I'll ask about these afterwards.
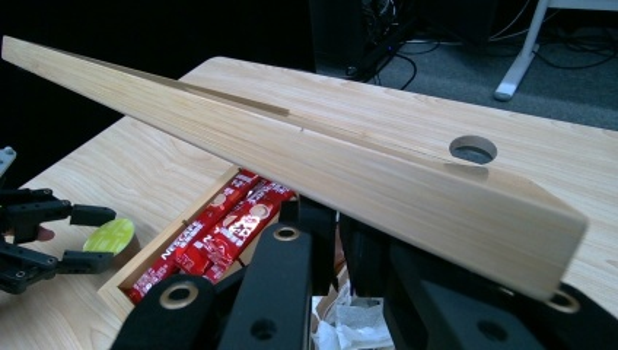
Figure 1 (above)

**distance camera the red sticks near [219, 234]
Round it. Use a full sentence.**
Relative to the camera, the red sticks near [219, 234] sit at a depth of 25 cm.

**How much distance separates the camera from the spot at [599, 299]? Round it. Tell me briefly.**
The depth of the spot at [599, 299] is 24 cm.

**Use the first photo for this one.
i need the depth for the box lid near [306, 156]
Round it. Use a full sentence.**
The range from the camera to the box lid near [306, 156] is 7 cm.

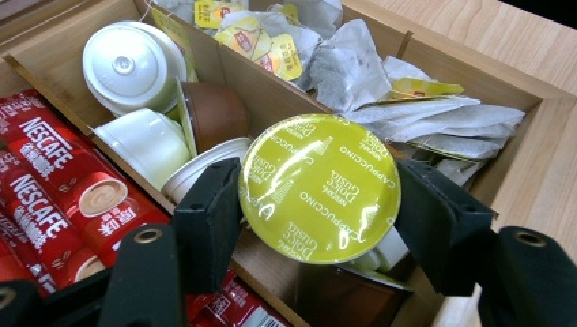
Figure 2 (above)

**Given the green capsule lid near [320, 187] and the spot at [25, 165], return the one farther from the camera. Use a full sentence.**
Of the green capsule lid near [320, 187] and the spot at [25, 165], the one sitting further away is the spot at [25, 165].

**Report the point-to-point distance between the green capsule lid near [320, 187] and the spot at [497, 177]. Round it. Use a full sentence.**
A string stretched from the green capsule lid near [320, 187] to the spot at [497, 177] would measure 8 cm.

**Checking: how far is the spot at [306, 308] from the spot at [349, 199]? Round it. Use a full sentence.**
The 3D distance between the spot at [306, 308] and the spot at [349, 199] comes to 6 cm.

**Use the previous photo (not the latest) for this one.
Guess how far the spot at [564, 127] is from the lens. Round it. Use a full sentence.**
Along the camera's viewing axis, the spot at [564, 127] is 37 cm out.

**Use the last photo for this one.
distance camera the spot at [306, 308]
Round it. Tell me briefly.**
The spot at [306, 308] is at a depth of 12 cm.

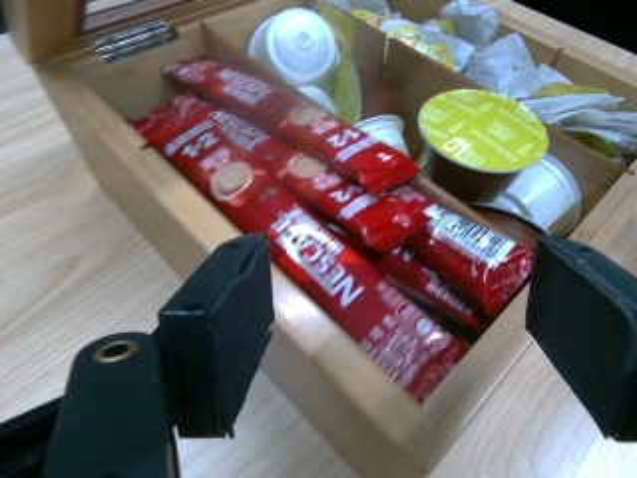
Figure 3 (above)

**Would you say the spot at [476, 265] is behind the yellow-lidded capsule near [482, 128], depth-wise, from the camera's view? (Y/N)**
N

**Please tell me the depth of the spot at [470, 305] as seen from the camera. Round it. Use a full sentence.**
The z-distance from the camera to the spot at [470, 305] is 15 cm.

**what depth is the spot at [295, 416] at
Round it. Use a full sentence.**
From the viewpoint of this photo, the spot at [295, 416] is 18 cm away.

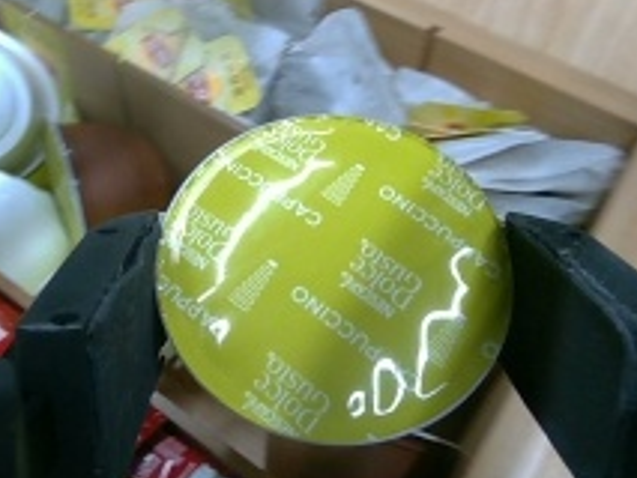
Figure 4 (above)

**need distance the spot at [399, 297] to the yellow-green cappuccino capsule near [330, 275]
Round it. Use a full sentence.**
As the crow flies, the spot at [399, 297] to the yellow-green cappuccino capsule near [330, 275] is 1 cm.

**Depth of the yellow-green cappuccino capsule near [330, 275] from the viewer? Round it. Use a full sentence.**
Looking through the camera, the yellow-green cappuccino capsule near [330, 275] is about 8 cm away.

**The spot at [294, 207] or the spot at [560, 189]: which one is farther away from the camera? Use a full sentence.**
Out of the spot at [294, 207] and the spot at [560, 189], the one further from the camera is the spot at [560, 189].

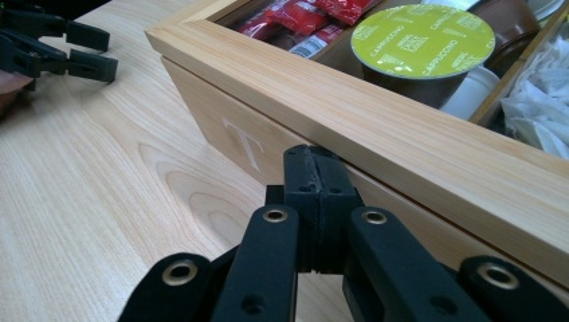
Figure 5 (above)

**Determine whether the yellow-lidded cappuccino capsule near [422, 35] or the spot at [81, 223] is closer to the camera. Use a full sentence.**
Of the yellow-lidded cappuccino capsule near [422, 35] and the spot at [81, 223], the shallower in depth is the yellow-lidded cappuccino capsule near [422, 35].

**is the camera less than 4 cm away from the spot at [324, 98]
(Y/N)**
N

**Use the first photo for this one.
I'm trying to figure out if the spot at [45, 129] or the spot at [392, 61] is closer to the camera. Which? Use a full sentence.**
The spot at [45, 129] and the spot at [392, 61] differ in depth, and the closer of them is the spot at [45, 129].

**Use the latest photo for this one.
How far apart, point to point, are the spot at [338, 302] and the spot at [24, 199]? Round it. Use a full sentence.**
From the spot at [338, 302] to the spot at [24, 199] it is 24 cm.

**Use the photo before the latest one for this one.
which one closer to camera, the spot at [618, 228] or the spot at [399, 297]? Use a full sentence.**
In the comparison between the spot at [618, 228] and the spot at [399, 297], the closer to the camera is the spot at [399, 297].

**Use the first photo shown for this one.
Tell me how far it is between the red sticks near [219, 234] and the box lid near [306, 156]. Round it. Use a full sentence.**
Taking depth into account, the red sticks near [219, 234] and the box lid near [306, 156] are 20 cm apart.

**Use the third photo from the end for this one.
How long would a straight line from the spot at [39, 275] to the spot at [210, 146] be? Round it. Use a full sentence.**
Going straight from the spot at [39, 275] to the spot at [210, 146] covers 12 cm.

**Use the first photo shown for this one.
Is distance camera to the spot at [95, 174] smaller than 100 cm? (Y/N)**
Y

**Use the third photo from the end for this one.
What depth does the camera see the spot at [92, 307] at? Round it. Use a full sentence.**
The spot at [92, 307] appears at a camera distance of 21 cm.

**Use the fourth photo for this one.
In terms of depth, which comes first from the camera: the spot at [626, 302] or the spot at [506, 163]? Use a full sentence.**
From the camera's viewpoint, the closer of the spot at [626, 302] and the spot at [506, 163] is the spot at [626, 302].

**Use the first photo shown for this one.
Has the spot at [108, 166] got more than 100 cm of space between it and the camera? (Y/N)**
N

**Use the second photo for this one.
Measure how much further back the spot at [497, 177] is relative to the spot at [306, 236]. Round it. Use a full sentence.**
The extra depth of the spot at [497, 177] over the spot at [306, 236] is 4 cm.

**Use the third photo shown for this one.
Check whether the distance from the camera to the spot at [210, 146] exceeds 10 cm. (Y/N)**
Y

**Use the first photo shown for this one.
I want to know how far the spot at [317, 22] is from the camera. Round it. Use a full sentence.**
The spot at [317, 22] lies at roughly 161 cm from the camera.

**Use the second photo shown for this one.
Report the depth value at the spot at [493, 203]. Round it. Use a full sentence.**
Measured from the camera, the spot at [493, 203] is 11 cm away.

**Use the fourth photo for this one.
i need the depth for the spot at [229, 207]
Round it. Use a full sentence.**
In camera coordinates, the spot at [229, 207] has a depth of 9 cm.

